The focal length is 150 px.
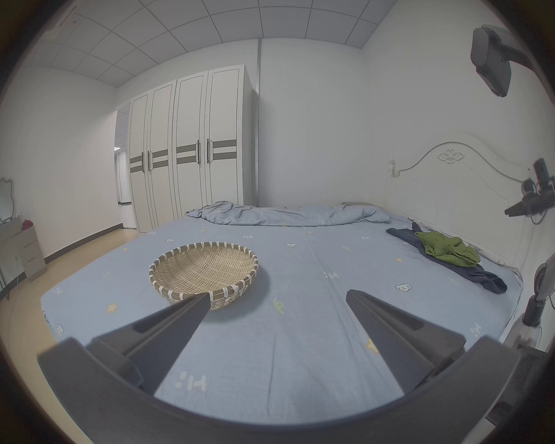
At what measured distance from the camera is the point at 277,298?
0.346 metres

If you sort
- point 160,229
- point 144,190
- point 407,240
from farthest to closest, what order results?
point 144,190 → point 160,229 → point 407,240

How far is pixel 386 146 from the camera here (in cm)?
135.6

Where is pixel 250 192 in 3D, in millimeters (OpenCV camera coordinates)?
(-332, -359, 1778)

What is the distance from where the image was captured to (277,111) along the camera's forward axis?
162.6 cm

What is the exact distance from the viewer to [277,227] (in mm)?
874

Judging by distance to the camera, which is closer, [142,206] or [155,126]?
[155,126]

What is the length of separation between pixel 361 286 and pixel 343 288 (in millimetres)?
57

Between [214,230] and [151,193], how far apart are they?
1322mm

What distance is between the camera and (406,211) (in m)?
1.114

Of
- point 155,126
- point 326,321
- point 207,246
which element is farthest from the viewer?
point 155,126

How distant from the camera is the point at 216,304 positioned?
0.829ft

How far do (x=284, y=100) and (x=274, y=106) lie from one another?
0.156 metres

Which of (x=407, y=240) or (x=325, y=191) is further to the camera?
(x=325, y=191)

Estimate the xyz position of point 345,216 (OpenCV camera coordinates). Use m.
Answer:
(0.471, -0.040, 0.985)

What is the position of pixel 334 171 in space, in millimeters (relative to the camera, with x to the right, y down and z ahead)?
(741, -654, 1826)

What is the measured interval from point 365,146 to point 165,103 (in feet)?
8.221

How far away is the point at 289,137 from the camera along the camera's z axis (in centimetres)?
172.1

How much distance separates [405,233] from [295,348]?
34.38 inches

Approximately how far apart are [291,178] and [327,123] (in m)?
0.864

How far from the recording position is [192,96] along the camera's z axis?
1.127 meters

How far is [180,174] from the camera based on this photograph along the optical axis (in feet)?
4.473

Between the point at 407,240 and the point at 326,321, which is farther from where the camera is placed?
the point at 407,240
